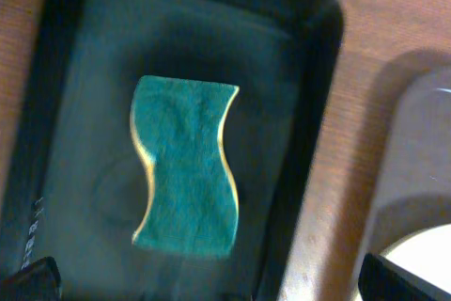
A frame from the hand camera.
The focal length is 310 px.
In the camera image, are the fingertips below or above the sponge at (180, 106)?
The fingertips appear below the sponge at (180, 106) in the camera image.

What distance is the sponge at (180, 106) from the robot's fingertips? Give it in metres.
That's about 0.126 metres.

